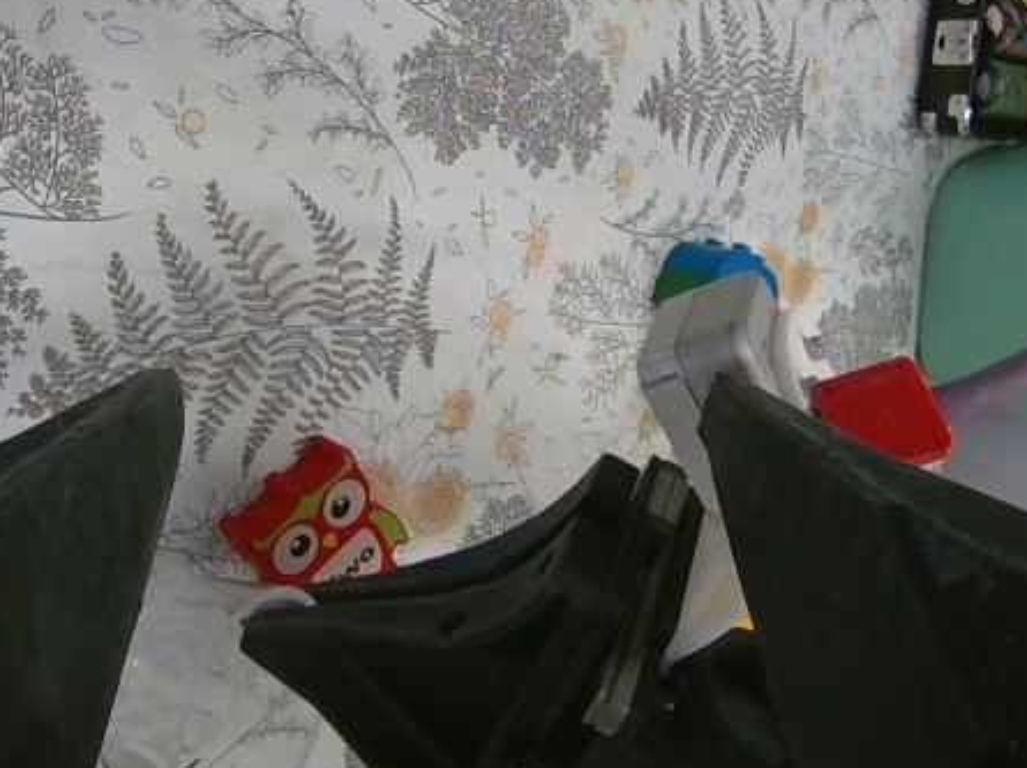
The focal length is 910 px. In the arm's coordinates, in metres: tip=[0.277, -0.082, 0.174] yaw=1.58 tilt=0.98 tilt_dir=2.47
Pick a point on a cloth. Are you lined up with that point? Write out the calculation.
Cloth: at (437, 418)
Where the gripper would land if it went straight down: (81, 278)
Error right in the picture ~ 0.137 m
Error up in the picture ~ -0.072 m
Picture right, in the arm's axes = (cos(yaw), sin(yaw)) = (cos(1.58), sin(1.58)) = (-0.009, 1.000)
Picture up, in the arm's axes = (-sin(yaw), cos(yaw)) = (-1.000, -0.009)
Move = error right * picture right + error up * picture up = 0.137 * (-0.009, 1.000) + (-0.072) * (-1.000, -0.009) = (0.071, 0.138) m
Goal = tip + move = (0.277, -0.082) + (0.071, 0.138) = (0.348, 0.056) m
Distance to move = sqrt(0.071**2 + 0.138**2) = 0.155 m
Lined up (within 0.02 m)? 0.155 >= 0.02, so no
